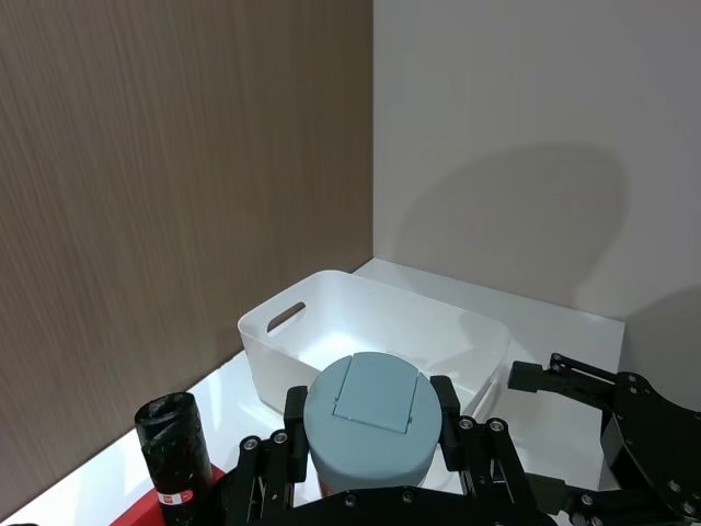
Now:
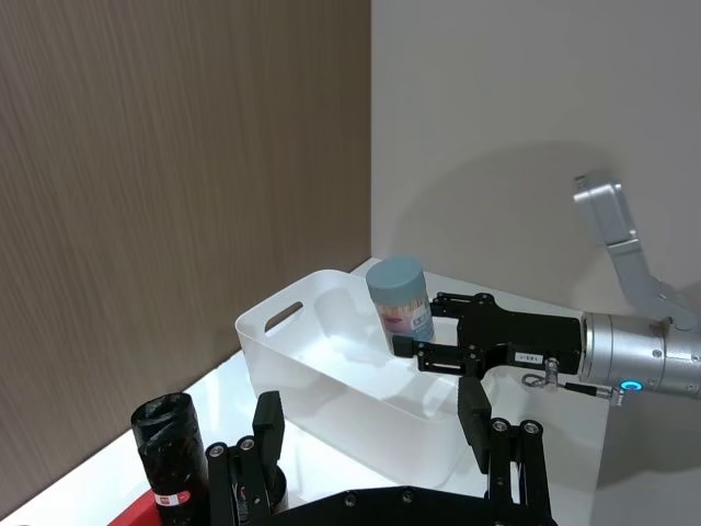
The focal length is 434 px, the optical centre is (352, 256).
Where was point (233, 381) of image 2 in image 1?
[236, 381]
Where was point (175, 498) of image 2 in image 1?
[178, 496]
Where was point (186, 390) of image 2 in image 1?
[189, 390]
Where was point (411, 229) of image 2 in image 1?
[413, 230]
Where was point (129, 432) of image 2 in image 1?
[133, 431]
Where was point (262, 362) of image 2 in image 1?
[264, 361]
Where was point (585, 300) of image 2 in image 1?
[589, 301]
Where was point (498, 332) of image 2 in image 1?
moved
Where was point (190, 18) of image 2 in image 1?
[192, 19]
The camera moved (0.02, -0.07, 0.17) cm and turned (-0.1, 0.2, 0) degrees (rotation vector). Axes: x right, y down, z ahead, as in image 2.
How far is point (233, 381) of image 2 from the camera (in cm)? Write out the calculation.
Match in image 1: (236, 381)
Lens distortion: small
Without the rotation = (236, 381) rotated by (0.1, -0.2, 0) degrees = (234, 380)
Disparity in x = 234 - 233 = 1 px, too small to triangulate
Estimated depth ≈ 60.4 cm
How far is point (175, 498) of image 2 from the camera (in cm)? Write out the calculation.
Match in image 1: (178, 496)
Lens distortion: small
Without the rotation = (178, 496) rotated by (0.1, -0.2, 0) degrees = (176, 495)
Disparity in y = 495 - 498 = -3 px, too small to triangulate
Estimated depth ≈ 34.6 cm
